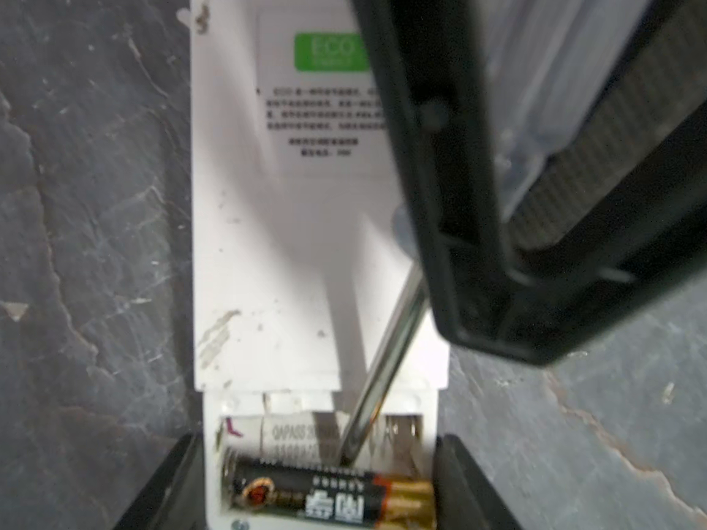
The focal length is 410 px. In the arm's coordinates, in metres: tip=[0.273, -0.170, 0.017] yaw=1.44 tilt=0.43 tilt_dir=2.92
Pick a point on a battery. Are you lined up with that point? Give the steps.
Battery: pixel (345, 496)
Going straight down, the gripper lands at: (315, 463)
Error right in the picture ≈ 0.006 m
Error up in the picture ≈ -0.002 m
Picture right, in the arm's axes = (cos(yaw), sin(yaw)) = (cos(1.44), sin(1.44)) = (0.130, 0.991)
Picture up, in the arm's axes = (-sin(yaw), cos(yaw)) = (-0.991, 0.130)
Move = error right × picture right + error up × picture up = 0.006 × (0.130, 0.991) + (-0.002) × (-0.991, 0.130) = (0.003, 0.006) m
Goal = tip + move = (0.273, -0.170) + (0.003, 0.006) = (0.276, -0.164) m
Distance to move = √(0.003² + 0.006²) = 0.007 m
Lined up (within 0.02 m)? 0.007 < 0.02, so yes
